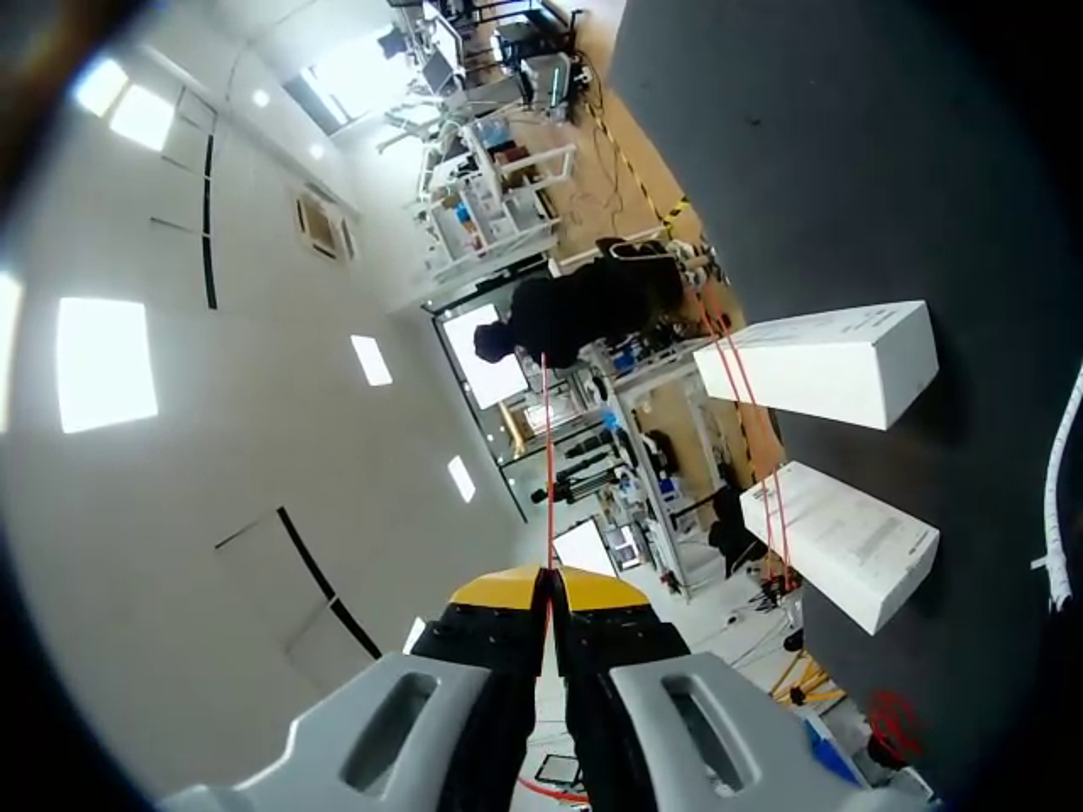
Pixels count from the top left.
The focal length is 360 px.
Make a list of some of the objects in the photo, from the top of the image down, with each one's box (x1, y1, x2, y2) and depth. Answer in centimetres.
computer monitor: [442, 304, 528, 409], 225.5 cm
computer monitor: [553, 518, 616, 577], 246.2 cm
computer monitor: [606, 524, 643, 572], 252.4 cm

